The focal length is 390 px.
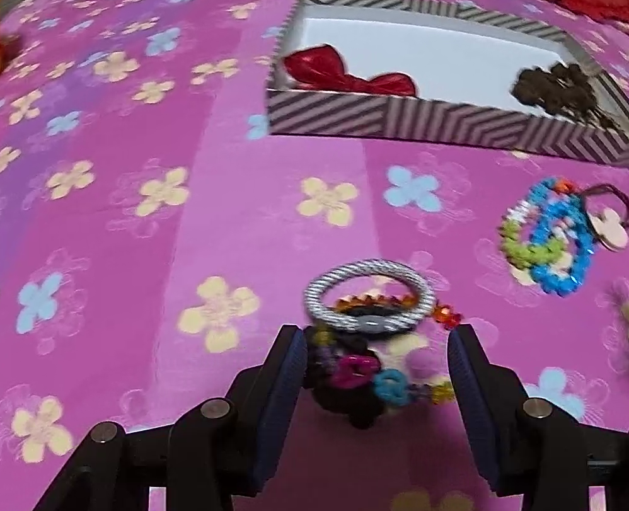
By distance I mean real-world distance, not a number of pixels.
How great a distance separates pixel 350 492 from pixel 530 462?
101 mm

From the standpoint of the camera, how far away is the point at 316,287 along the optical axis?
7.29 inches

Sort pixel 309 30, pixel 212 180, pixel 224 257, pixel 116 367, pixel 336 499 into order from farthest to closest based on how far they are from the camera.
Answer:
pixel 309 30, pixel 212 180, pixel 224 257, pixel 116 367, pixel 336 499

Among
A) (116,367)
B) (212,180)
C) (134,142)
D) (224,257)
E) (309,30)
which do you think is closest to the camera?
(116,367)

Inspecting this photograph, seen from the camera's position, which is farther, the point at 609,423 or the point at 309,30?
the point at 309,30

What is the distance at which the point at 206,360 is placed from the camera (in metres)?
0.174

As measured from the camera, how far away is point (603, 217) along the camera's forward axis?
8.40 inches

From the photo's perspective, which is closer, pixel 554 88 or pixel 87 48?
pixel 554 88

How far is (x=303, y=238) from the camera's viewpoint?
212 millimetres

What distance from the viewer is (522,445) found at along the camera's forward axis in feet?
0.214

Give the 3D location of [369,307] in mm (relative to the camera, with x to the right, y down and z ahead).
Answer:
(24, 23, 166)

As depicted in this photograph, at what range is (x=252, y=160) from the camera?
9.74 inches

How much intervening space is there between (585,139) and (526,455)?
26.6cm

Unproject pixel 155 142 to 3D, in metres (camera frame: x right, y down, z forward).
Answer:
(-0.120, -0.081, 0.262)

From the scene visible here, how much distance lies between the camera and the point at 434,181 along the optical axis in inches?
9.28

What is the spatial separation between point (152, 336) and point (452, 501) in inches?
6.22

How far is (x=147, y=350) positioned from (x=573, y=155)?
31.8cm

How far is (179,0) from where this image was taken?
443mm

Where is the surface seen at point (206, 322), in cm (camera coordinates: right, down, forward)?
(-5.4, 3.3, 18.5)

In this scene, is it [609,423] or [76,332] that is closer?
[609,423]

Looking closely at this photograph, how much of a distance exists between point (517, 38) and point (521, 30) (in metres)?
0.012

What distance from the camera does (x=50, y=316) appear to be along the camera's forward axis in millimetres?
184

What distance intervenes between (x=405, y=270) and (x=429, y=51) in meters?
0.268
